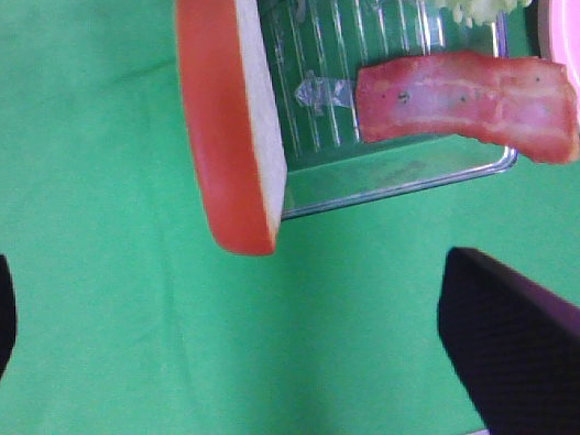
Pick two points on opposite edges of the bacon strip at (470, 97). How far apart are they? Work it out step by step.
Real size ≈ 4.2 cm
Endpoints: (466, 136), (475, 53)
Size in pixels = √((475 − 466)² + (136 − 53)²) = 83 px
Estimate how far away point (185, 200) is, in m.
0.306
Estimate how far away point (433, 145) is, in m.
0.301
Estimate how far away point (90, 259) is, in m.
0.312
